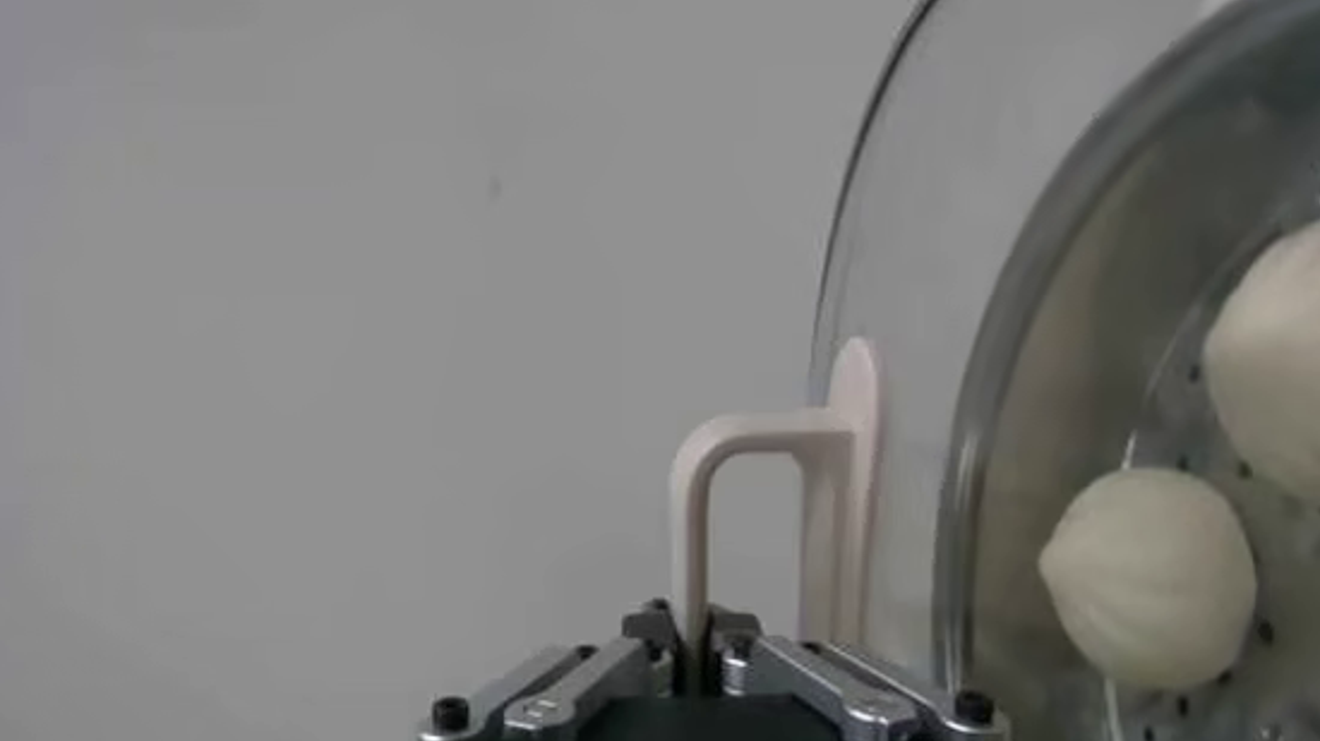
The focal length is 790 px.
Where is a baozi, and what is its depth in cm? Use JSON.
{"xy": [1148, 576], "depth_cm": 26.4}
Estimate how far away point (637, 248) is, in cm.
51.4
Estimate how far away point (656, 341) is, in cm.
52.2
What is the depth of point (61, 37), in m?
0.509
